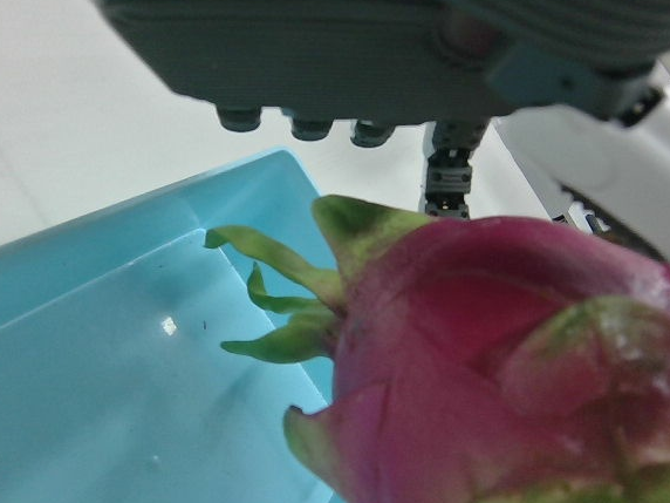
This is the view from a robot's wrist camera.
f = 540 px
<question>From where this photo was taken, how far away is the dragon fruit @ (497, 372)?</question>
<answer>4.0 inches</answer>
